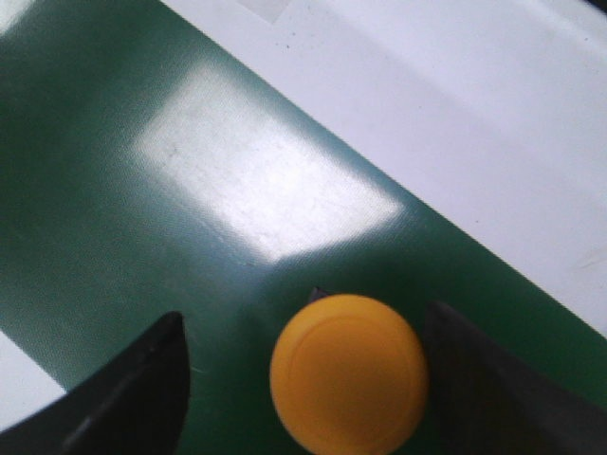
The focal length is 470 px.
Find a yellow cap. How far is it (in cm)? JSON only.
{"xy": [349, 373], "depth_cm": 10.8}
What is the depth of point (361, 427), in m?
0.106
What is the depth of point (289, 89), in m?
0.272
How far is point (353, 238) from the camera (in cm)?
18.9
